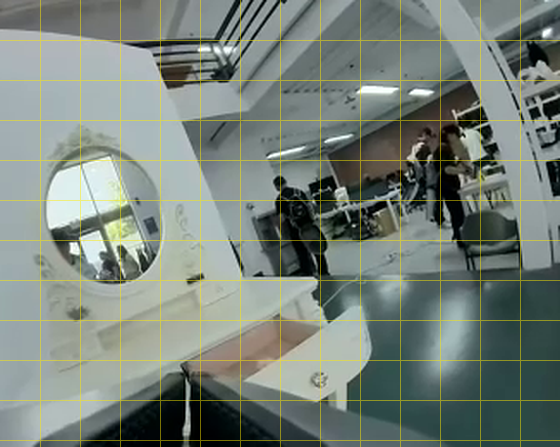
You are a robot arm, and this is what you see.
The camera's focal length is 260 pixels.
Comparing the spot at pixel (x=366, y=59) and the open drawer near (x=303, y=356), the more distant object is the spot at pixel (x=366, y=59).
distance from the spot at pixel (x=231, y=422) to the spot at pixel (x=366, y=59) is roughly 4.44 m
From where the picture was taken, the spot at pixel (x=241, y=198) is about 4.32 m away.
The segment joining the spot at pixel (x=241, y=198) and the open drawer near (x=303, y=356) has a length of 3.95 m.
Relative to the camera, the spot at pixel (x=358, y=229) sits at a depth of 5.69 m.
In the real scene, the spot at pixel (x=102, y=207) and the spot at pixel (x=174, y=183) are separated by 0.31 m, point to point.
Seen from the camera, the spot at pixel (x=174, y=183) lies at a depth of 0.98 m.
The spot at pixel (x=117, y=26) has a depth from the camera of 3.41 m.
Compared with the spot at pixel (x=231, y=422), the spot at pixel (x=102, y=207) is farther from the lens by 0.72 m.
